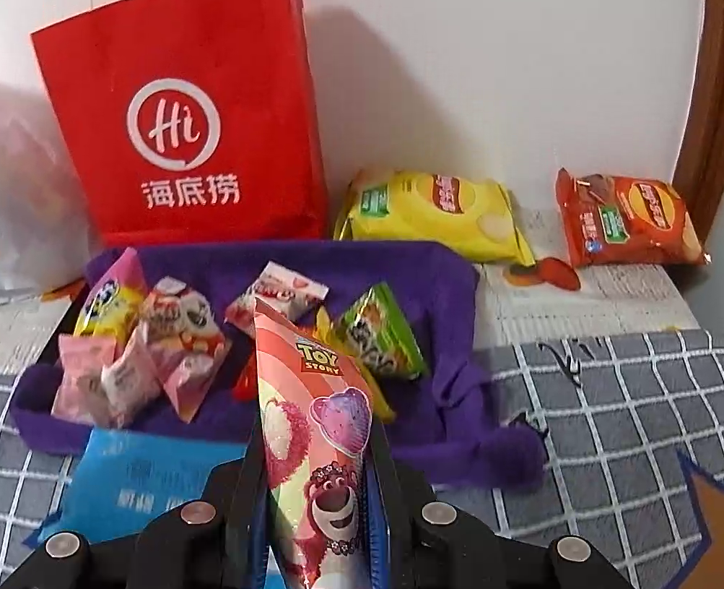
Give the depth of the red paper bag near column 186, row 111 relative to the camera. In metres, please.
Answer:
0.317 m.
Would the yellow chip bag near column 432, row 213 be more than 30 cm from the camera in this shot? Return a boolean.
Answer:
True
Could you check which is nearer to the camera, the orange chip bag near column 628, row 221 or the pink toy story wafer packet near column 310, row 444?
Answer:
The pink toy story wafer packet.
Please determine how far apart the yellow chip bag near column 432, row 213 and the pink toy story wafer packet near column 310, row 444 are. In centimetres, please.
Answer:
34.7 cm.
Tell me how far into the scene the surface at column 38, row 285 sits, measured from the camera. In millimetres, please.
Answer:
392 mm.
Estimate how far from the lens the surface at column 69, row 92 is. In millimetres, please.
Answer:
291 mm.
